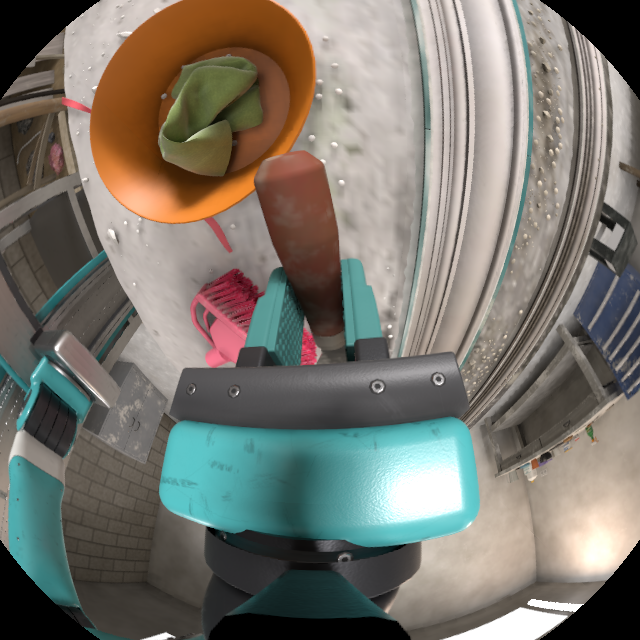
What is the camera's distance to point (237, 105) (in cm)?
13.5

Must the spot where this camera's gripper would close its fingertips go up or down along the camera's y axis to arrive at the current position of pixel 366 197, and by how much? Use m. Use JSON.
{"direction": "up", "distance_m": 0.106}

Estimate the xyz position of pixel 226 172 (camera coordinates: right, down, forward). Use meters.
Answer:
(-0.094, -0.149, 0.190)

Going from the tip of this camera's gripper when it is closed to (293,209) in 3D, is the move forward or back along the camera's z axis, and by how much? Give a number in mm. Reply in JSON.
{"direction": "back", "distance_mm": 54}

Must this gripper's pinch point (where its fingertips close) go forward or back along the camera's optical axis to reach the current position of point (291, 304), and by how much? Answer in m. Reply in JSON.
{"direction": "back", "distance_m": 0.018}

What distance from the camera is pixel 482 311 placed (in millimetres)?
284

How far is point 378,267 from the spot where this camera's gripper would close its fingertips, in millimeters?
157

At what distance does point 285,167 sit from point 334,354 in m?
0.130

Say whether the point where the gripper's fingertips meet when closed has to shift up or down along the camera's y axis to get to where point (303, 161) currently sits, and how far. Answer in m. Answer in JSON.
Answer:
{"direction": "up", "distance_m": 0.036}

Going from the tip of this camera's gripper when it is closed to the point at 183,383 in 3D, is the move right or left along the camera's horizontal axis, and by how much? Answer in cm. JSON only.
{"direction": "left", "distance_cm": 4.9}

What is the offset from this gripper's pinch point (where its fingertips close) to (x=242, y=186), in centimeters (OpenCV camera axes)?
(-6.1, -8.6, 2.4)

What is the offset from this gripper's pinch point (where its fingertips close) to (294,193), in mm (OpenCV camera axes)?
(-9, -26, -59)

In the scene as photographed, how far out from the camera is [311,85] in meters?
0.090

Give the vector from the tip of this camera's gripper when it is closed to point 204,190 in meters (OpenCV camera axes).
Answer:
(-0.107, -0.102, 0.044)

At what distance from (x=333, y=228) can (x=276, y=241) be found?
2.3cm

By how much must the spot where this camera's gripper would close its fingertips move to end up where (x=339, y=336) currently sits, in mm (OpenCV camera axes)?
(11, 27, 9)

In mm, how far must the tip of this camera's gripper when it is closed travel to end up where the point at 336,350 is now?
52

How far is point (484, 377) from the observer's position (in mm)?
417

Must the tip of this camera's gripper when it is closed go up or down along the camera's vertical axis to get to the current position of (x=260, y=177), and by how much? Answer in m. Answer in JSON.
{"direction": "up", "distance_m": 0.032}

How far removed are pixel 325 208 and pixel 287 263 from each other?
2.9cm
